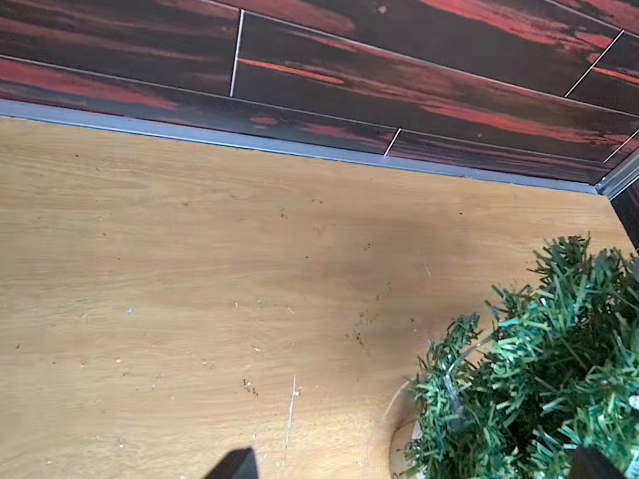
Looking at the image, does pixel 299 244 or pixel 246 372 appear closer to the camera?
pixel 246 372

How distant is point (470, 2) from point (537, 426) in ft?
1.342

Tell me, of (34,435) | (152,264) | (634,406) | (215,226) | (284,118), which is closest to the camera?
(634,406)

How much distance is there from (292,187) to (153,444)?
0.948 ft

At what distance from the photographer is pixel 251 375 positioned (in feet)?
1.347

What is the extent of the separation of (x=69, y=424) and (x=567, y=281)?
37.2 cm

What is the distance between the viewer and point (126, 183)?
482mm

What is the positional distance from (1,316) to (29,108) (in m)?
0.213

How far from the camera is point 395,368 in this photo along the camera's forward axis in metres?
0.447

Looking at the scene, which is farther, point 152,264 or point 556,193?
point 556,193

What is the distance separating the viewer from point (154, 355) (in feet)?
1.319

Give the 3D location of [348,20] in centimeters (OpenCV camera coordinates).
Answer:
(3.4, -21.4, 43.3)

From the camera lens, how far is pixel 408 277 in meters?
0.511

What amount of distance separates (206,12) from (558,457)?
0.436m

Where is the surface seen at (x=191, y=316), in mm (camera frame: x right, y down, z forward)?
(-114, 68, 427)

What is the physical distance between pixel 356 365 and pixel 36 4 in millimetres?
415

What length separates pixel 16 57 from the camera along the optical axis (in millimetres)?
450

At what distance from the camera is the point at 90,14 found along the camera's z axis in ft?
1.368

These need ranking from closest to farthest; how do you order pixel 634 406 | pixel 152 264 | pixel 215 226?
pixel 634 406 < pixel 152 264 < pixel 215 226

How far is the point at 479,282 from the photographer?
53.9 cm

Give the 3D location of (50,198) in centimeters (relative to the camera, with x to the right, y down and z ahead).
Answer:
(-24.4, -3.7, 45.3)

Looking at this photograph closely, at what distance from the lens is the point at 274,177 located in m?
0.535
